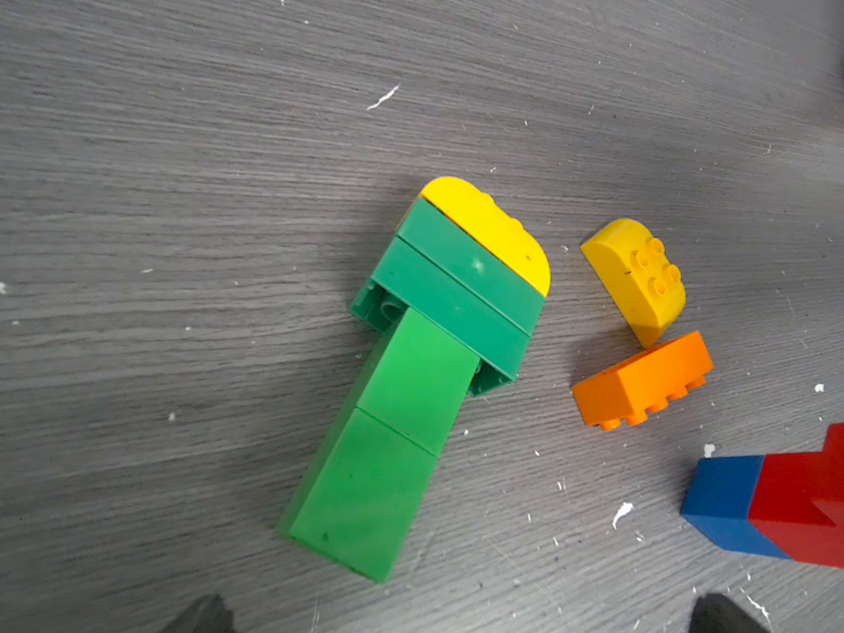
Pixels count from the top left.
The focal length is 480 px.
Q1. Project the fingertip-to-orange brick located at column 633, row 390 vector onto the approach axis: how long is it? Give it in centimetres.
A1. 11.2

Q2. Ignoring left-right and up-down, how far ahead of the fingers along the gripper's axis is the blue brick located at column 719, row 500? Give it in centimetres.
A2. 11.0

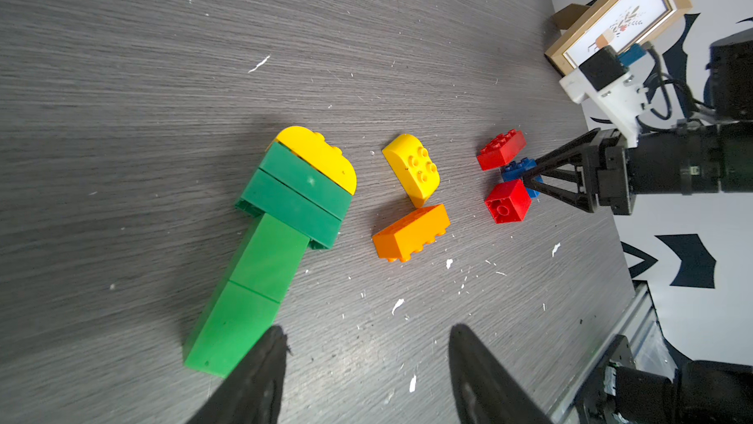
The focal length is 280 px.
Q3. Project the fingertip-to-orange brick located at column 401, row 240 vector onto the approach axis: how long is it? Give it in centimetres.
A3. 10.9

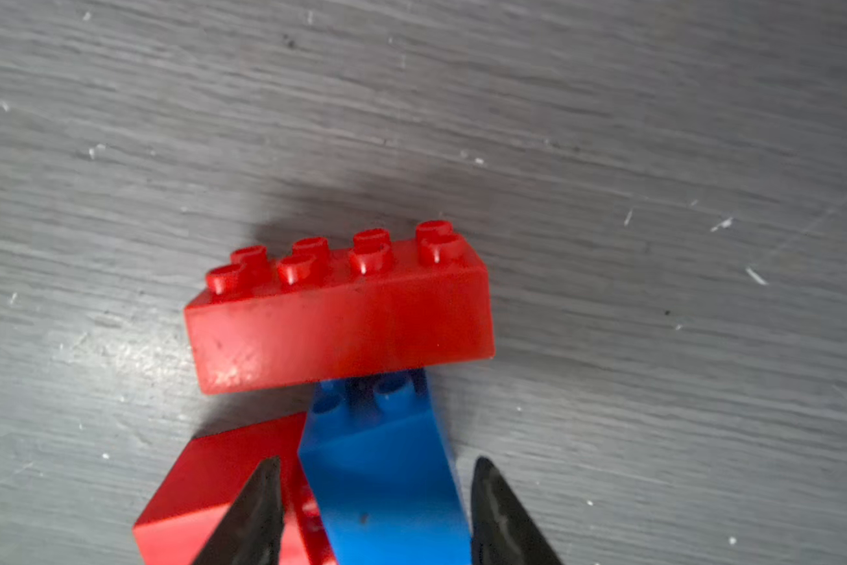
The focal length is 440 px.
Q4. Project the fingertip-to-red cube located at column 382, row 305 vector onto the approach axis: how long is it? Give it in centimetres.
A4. 1.4

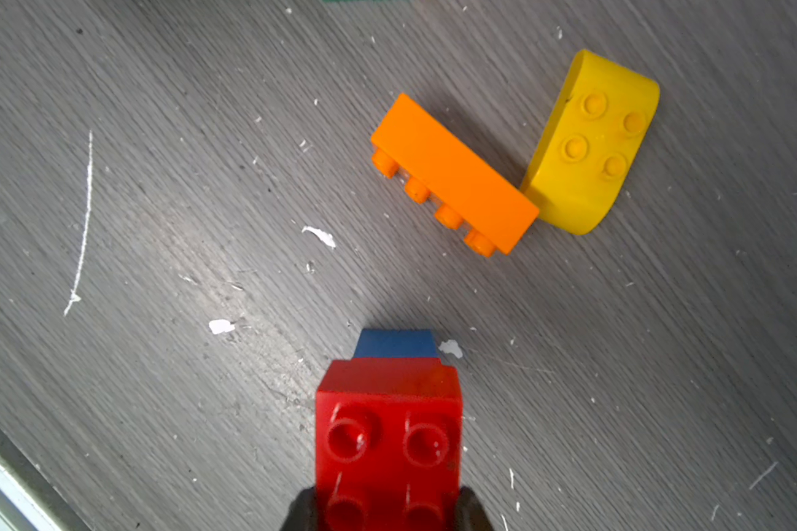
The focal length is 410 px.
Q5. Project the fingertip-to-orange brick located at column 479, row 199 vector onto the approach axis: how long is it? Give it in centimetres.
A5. 7.8

